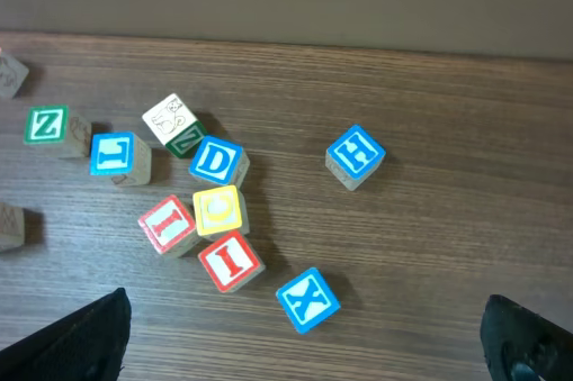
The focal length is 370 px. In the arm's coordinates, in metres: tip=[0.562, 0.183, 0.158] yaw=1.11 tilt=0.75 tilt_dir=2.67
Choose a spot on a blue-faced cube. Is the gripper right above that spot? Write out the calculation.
Blue-faced cube: at (307, 301)
Going straight down, the gripper lands at: (304, 305)
Offset right in the image ≈ 0.001 m
Offset up in the image ≈ 0.002 m
Image right, in the arm's axes = (cos(yaw), sin(yaw)) = (cos(1.11), sin(1.11)) = (0.445, 0.896)
Image up, in the arm's axes = (-sin(yaw), cos(yaw)) = (-0.896, 0.445)
Move = offset right × image right + offset up × image up = 0.001 × (0.445, 0.896) + 0.002 × (-0.896, 0.445) = (-0.001, 0.002) m
Target = tip + move = (0.562, 0.183) + (-0.001, 0.002) = (0.561, 0.185) m
Distance to move = √((-0.001)² + 0.002²) = 0.002 m
Lined up (within 0.02 m)? 0.002 < 0.02, so yes
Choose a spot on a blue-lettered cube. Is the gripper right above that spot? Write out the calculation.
Blue-lettered cube: at (221, 162)
Going straight down, the gripper lands at: (304, 305)
Offset right in the image ≈ -0.058 m
Offset up in the image ≈ 0.093 m
Image right, in the arm's axes = (cos(yaw), sin(yaw)) = (cos(1.11), sin(1.11)) = (0.445, 0.896)
Image up, in the arm's axes = (-sin(yaw), cos(yaw)) = (-0.896, 0.445)
Move = offset right × image right + offset up × image up = -0.058 × (0.445, 0.896) + 0.093 × (-0.896, 0.445) = (-0.109, -0.011) m
Target = tip + move = (0.562, 0.183) + (-0.109, -0.011) = (0.453, 0.172) m
Distance to move = √((-0.109)² + (-0.011)²) = 0.110 m
Lined up (within 0.02 m)? 0.110 ≥ 0.02, so no
